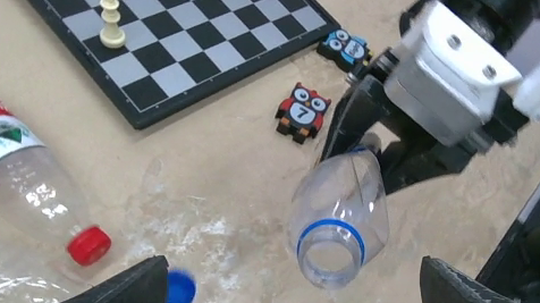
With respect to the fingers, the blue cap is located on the left.
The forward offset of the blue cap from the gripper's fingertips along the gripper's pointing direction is 108 millimetres.
